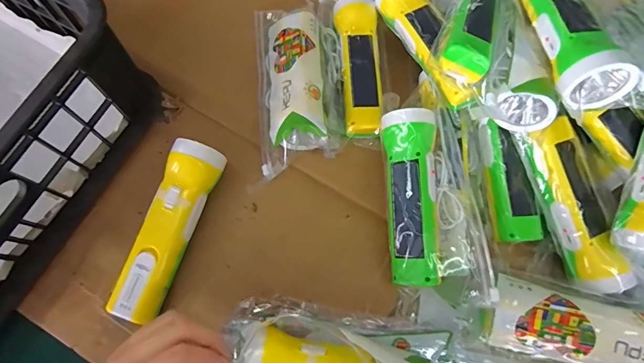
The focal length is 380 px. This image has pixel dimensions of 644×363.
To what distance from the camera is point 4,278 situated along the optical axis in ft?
1.10

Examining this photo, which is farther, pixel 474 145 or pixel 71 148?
pixel 474 145

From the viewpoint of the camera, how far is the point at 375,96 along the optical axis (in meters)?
0.42

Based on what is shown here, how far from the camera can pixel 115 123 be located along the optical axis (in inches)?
14.65

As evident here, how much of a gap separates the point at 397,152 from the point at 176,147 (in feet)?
0.70

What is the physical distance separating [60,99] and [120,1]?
0.836 ft

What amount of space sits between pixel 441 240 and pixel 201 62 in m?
0.36

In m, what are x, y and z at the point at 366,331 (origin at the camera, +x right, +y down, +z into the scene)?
(0.042, 0.141, 0.368)

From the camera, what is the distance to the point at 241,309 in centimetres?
36.2

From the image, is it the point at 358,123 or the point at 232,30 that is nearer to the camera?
the point at 358,123

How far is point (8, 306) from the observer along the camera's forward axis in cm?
34.3

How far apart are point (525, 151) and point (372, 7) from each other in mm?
232

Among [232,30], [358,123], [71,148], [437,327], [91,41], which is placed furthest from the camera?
[232,30]

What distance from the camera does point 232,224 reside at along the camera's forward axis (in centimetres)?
39.0

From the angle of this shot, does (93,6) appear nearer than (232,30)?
Yes

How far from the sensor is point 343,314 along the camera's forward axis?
37.1 cm

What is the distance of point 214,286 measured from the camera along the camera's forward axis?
37.3cm

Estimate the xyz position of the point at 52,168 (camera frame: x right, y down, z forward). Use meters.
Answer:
(-0.230, -0.011, 0.320)

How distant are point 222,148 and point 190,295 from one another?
15.3cm

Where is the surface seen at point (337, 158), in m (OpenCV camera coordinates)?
(0.017, -0.026, 0.429)

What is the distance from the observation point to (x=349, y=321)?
370 mm

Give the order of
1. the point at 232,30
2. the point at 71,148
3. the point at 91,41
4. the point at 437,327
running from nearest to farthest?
the point at 91,41, the point at 71,148, the point at 437,327, the point at 232,30

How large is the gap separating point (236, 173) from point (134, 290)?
0.15 metres
